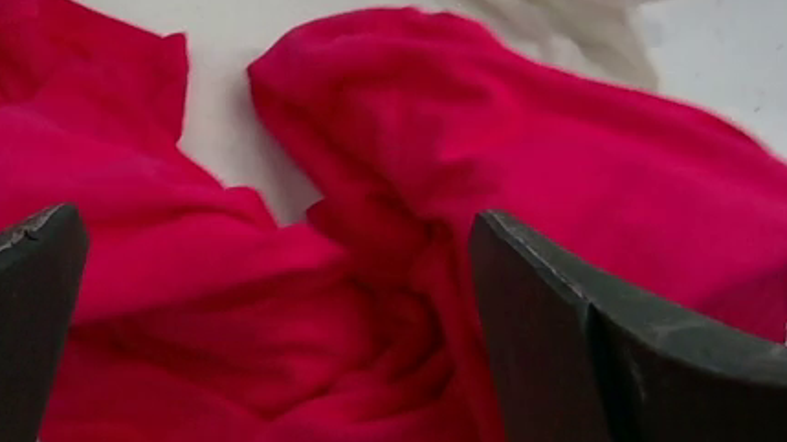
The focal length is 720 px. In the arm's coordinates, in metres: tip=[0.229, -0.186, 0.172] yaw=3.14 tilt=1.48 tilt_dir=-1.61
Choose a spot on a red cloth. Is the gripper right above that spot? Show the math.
Red cloth: pixel (270, 406)
Going straight down, the gripper lands at: (139, 397)
Error right in the image: about 0.049 m
Error up in the image: about -0.001 m
Image right, in the arm's axes = (cos(yaw), sin(yaw)) = (cos(3.14), sin(3.14)) = (-1.000, 0.002)
Image up, in the arm's axes = (-sin(yaw), cos(yaw)) = (-0.002, -1.000)
Move = error right * image right + error up * image up = 0.049 * (-1.000, 0.002) + (-0.001) * (-0.002, -1.000) = (-0.049, 0.001) m
Goal = tip + move = (0.229, -0.186) + (-0.049, 0.001) = (0.180, -0.185) m
Distance to move = sqrt((-0.049)^2 + 0.001^2) = 0.049 m
Lined up (within 0.02 m)? 0.049 >= 0.02, so no
